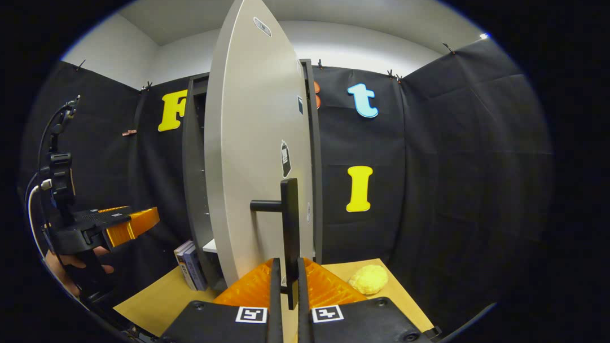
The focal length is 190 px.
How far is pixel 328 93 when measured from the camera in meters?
0.931

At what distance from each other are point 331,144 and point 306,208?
26.07 inches

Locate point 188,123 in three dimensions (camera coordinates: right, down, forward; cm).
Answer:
(-31.3, -15.2, 40.3)

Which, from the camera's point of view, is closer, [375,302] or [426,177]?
[375,302]

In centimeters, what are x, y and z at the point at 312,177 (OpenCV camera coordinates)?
(1.8, 1.6, 40.1)

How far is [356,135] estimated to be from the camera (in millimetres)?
953

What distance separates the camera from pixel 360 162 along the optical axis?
96.1cm

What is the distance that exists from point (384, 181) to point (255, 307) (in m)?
1.029

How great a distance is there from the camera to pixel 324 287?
0.268 ft

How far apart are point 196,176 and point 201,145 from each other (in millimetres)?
105

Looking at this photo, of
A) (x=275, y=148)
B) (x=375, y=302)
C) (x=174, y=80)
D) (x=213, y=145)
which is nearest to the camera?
(x=375, y=302)

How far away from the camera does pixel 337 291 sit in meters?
0.076

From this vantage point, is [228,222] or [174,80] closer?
[228,222]

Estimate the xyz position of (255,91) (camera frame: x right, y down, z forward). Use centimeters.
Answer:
(-4.5, -8.9, 15.5)

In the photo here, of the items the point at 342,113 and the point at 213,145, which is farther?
the point at 342,113

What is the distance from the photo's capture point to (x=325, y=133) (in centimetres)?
93.9

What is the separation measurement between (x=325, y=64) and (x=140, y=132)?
123.8cm

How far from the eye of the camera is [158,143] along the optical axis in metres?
0.742

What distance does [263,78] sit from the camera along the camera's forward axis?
0.173 m

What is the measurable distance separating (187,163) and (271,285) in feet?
1.451

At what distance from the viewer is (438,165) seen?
0.715 m

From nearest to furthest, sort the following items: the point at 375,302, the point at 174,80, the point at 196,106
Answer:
the point at 375,302 < the point at 196,106 < the point at 174,80

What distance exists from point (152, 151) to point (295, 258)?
1.053m
